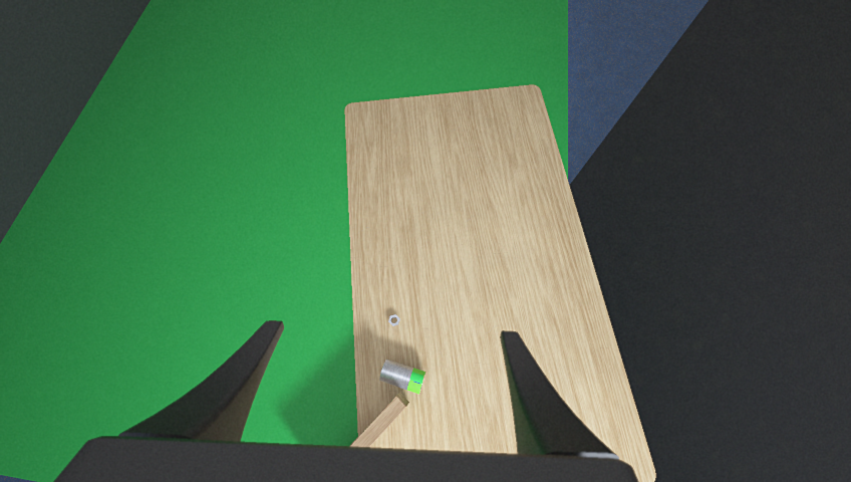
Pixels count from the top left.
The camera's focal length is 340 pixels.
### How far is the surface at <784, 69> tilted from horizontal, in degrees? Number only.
90

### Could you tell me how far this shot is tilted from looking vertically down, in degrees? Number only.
21

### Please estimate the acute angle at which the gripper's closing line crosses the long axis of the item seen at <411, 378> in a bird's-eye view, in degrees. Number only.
15

